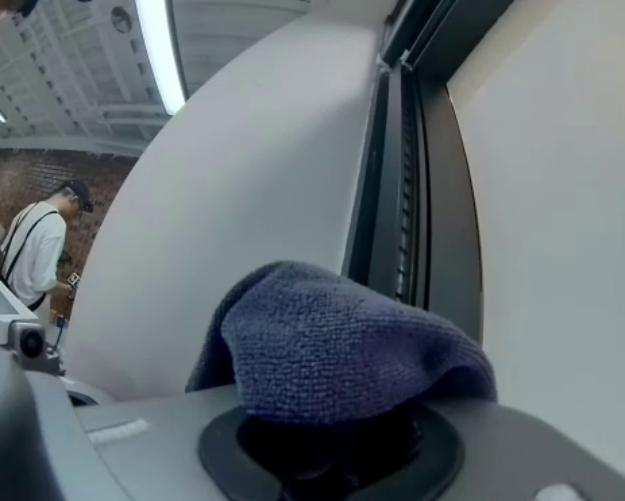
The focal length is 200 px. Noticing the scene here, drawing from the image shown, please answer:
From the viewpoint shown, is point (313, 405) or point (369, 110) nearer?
point (313, 405)

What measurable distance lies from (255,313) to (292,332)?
1.9 cm

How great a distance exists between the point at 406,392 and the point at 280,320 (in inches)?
2.05

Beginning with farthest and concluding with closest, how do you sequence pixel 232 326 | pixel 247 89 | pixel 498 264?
pixel 247 89 > pixel 498 264 > pixel 232 326

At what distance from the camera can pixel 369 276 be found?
15.5 centimetres

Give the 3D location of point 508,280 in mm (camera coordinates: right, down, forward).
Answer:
(139, 18, 107)

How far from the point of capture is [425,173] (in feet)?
0.529

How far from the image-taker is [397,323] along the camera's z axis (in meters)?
0.061

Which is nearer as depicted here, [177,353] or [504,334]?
[504,334]

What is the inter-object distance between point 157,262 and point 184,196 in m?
0.076

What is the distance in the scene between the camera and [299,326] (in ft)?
0.207

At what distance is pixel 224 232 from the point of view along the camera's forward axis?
205 mm

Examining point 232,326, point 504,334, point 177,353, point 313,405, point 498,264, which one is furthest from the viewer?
point 177,353

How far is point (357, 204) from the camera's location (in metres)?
0.226

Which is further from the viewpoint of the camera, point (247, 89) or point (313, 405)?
point (247, 89)

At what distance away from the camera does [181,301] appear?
0.581 feet

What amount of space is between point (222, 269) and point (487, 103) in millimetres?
333

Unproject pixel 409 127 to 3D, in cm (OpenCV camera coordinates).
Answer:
(9.6, -12.9, 18.2)

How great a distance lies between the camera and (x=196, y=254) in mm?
194

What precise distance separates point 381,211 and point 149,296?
0.232 metres

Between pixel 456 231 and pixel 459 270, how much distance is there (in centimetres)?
3.4

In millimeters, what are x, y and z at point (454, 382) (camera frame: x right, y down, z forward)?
(58, 55, 62)

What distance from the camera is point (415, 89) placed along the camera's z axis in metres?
0.217
